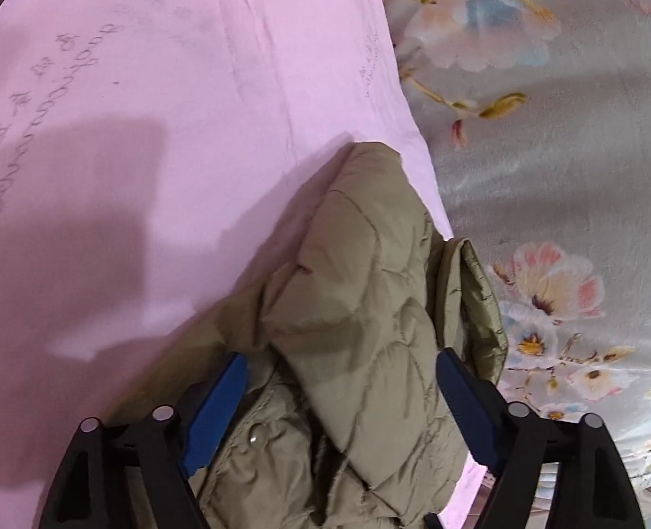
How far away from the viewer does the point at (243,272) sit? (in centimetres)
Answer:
about 13.0 centimetres
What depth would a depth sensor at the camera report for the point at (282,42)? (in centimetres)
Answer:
about 13.7 centimetres
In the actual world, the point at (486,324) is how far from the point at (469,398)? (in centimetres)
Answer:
about 30.1 centimetres
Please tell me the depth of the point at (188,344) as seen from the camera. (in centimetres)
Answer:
about 9.9 centimetres
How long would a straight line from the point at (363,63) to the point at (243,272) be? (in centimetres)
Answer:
about 21.8 centimetres
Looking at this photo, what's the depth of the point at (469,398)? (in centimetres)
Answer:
about 7.5 centimetres
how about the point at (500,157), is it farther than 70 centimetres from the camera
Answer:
no
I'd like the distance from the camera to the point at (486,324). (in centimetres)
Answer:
about 32.5 centimetres
